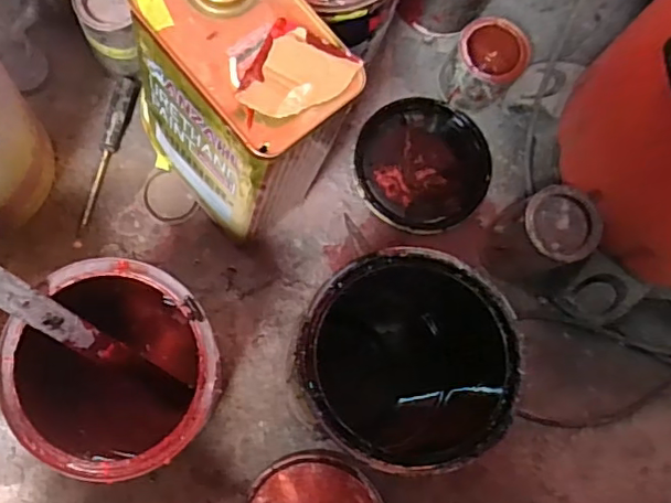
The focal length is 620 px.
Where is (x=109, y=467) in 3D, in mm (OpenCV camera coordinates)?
(-164, 157, 422)

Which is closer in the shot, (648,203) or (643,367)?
(648,203)

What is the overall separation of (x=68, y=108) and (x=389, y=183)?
0.361 metres

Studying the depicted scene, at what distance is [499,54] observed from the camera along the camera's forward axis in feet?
2.365

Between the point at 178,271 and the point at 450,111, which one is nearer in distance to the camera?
the point at 178,271

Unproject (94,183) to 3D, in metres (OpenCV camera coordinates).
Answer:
(-0.263, -0.074, 0.646)

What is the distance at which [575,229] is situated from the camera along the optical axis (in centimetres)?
63.8

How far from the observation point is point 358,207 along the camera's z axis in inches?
27.64

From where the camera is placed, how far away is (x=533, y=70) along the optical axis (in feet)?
2.416

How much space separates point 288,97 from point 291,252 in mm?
261

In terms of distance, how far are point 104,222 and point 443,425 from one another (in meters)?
0.404

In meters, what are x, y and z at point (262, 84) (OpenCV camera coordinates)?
(-0.053, -0.115, 0.436)

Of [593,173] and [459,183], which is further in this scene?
[459,183]

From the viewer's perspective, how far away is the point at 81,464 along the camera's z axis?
41.8 centimetres

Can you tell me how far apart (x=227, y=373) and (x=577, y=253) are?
1.179ft

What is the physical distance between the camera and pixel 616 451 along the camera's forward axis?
0.697m

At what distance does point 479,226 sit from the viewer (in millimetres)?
715

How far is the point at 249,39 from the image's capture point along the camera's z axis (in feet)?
1.471

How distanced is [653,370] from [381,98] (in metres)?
0.410

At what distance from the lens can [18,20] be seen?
0.657m

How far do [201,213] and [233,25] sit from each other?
254mm
